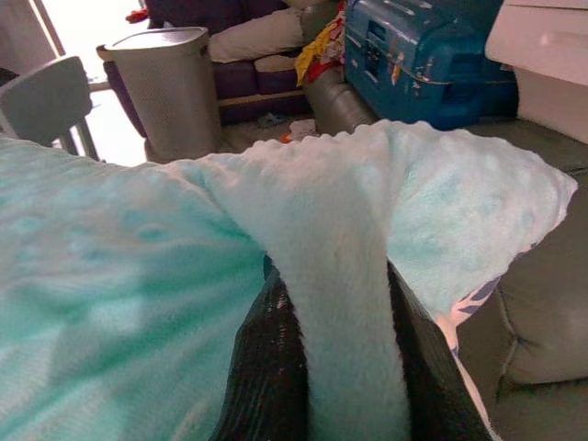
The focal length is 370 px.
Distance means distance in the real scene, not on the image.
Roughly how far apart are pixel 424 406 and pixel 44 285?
0.099m

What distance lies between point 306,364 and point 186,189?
3.16 inches

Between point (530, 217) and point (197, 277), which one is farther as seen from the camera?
point (530, 217)

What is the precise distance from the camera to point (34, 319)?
0.096m

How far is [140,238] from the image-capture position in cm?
11.4

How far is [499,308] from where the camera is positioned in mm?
478

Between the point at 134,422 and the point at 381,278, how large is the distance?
6.2cm

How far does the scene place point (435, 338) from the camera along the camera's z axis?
6.3cm

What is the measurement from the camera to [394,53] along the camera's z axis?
830 millimetres

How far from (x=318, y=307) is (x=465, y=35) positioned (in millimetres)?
784

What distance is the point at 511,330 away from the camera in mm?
463

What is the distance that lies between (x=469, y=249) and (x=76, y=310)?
117mm

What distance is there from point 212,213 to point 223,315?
0.031m

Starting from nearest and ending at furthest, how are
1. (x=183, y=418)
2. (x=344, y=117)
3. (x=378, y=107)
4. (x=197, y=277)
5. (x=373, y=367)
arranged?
(x=373, y=367)
(x=183, y=418)
(x=197, y=277)
(x=378, y=107)
(x=344, y=117)

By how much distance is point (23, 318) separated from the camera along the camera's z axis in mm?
96

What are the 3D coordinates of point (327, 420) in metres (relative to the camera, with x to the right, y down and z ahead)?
(0.005, 0.032, 0.058)

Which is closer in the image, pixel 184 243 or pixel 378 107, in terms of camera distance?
pixel 184 243

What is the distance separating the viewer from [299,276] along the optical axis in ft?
0.218

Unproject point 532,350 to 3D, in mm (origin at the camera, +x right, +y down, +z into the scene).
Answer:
(280, 159, 446)

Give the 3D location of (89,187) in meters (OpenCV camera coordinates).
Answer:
(-0.088, -0.012, 0.160)

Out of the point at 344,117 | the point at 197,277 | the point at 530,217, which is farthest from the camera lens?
the point at 344,117

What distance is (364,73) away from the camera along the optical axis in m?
1.034
